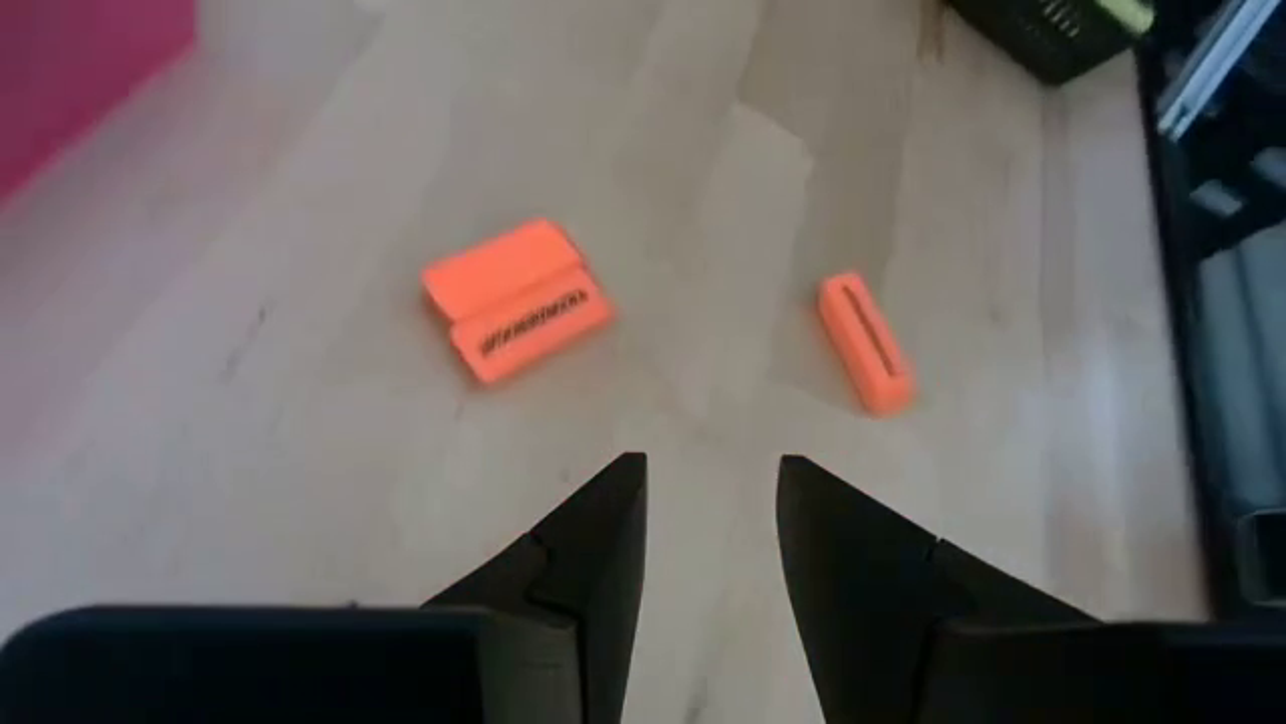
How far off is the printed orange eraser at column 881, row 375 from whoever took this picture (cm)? I'd estimate 25.8cm.
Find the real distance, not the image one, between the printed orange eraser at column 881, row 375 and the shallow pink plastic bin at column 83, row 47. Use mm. Estimated: 276mm.
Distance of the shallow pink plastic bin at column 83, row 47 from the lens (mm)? About 177mm from the camera.
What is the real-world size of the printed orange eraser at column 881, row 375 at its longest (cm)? About 6.0cm, I think.
